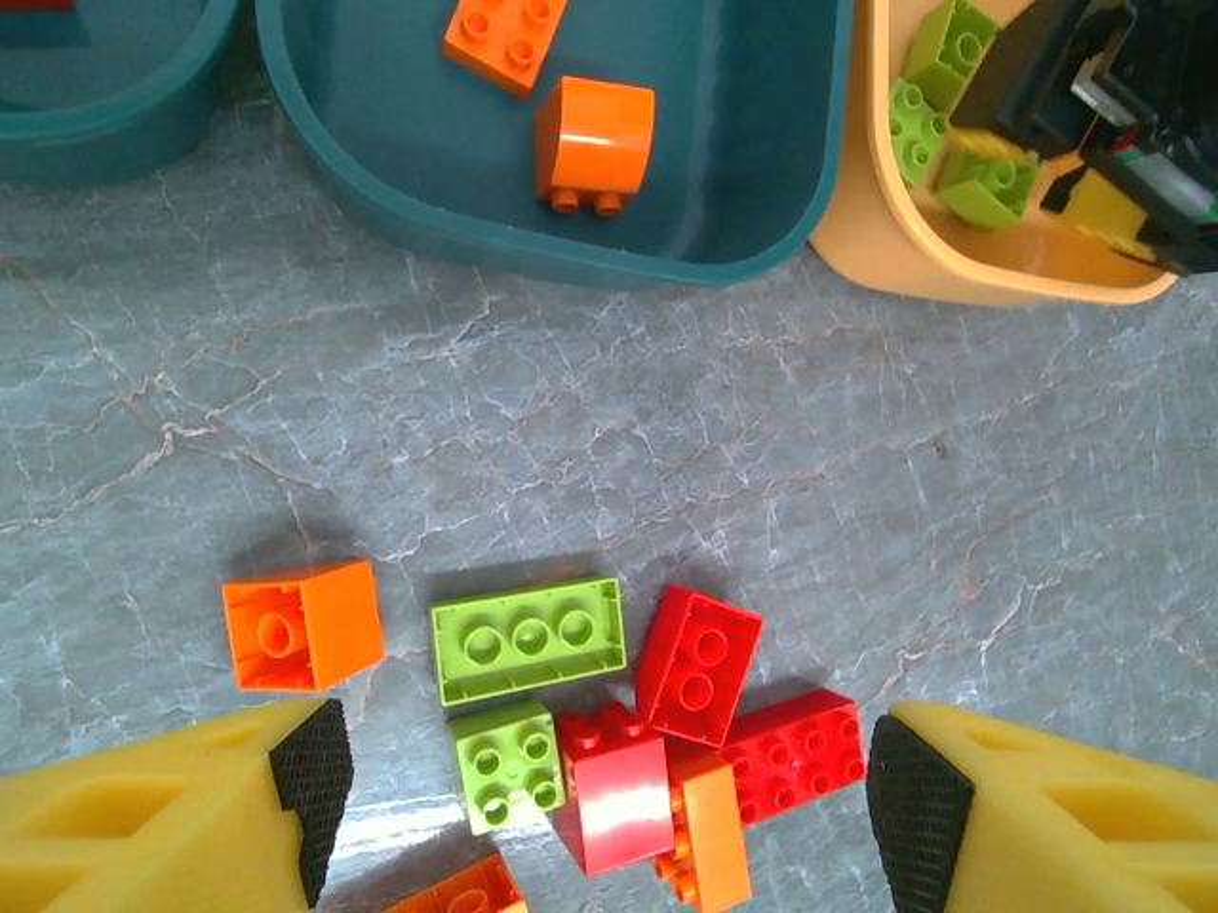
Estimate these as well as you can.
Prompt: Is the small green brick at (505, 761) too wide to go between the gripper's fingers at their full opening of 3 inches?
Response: No.

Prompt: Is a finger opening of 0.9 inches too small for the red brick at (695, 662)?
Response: Yes.

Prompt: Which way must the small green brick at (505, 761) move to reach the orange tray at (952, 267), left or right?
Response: right

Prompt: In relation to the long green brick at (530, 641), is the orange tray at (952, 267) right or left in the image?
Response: right

